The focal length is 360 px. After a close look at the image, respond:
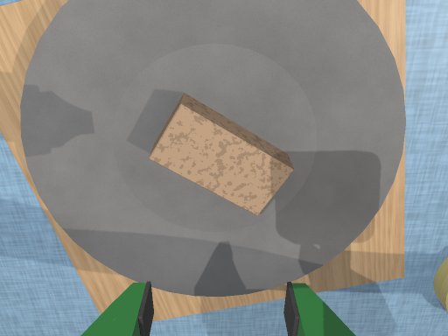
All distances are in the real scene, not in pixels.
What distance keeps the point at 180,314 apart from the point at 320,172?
0.185 meters

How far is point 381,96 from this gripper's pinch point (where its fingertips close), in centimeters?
16.7

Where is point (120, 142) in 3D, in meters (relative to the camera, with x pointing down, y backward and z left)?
(-0.018, -0.250, 0.071)

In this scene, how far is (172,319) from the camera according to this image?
0.340 metres

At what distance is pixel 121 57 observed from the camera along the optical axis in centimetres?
22.0

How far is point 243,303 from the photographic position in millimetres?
328

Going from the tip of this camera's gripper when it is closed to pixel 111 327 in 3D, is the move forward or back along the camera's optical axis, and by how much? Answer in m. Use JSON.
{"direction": "back", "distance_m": 0.020}

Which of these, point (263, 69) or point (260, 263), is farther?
point (260, 263)

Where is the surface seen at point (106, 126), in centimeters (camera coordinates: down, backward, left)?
(-2.8, -24.3, 7.9)

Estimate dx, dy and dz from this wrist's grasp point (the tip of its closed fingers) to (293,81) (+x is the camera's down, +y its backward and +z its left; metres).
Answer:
(-0.098, -0.112, -0.046)

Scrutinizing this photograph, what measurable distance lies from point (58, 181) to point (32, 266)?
107 millimetres

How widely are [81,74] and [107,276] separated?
0.175 m

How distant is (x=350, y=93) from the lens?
0.229 meters

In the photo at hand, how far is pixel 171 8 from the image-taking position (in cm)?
20.5

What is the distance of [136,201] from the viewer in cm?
27.1

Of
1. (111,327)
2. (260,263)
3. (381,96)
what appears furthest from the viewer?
(260,263)

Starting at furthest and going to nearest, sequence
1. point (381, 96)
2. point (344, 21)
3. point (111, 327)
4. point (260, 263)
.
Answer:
point (260, 263) > point (381, 96) > point (344, 21) > point (111, 327)

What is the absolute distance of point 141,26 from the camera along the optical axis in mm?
209

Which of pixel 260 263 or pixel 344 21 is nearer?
pixel 344 21

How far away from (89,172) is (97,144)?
22 mm

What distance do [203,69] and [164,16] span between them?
0.039 metres

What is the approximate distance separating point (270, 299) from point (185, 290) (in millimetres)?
84

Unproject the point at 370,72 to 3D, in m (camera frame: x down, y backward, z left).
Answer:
(-0.057, -0.218, -0.088)

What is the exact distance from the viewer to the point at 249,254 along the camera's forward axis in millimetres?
288

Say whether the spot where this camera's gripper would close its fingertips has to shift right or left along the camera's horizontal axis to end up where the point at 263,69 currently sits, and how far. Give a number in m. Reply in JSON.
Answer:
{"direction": "right", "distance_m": 0.027}

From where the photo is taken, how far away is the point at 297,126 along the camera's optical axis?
0.810ft
